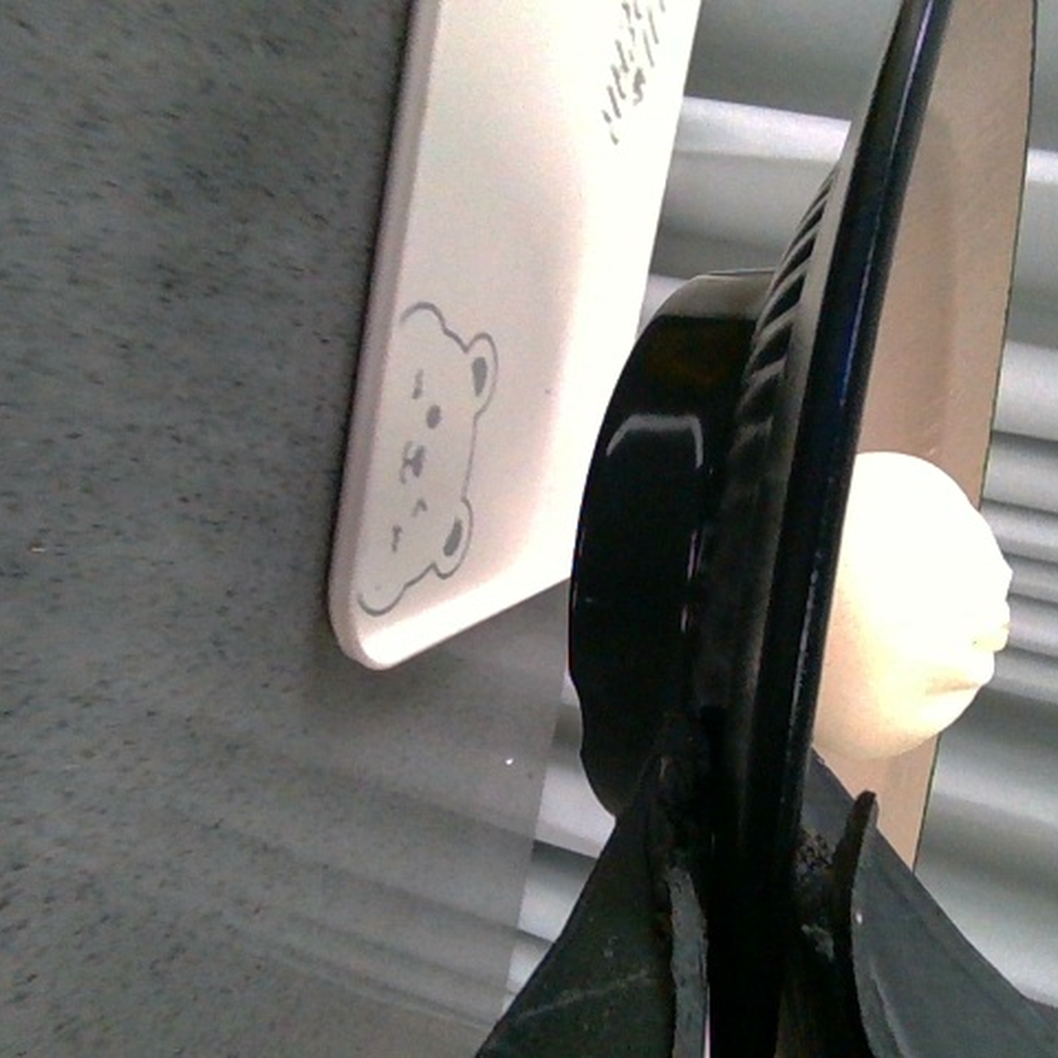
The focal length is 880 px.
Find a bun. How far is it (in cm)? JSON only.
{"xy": [918, 598], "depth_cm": 14.4}
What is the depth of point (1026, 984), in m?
0.56
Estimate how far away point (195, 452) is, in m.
0.21
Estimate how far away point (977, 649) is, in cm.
15.1
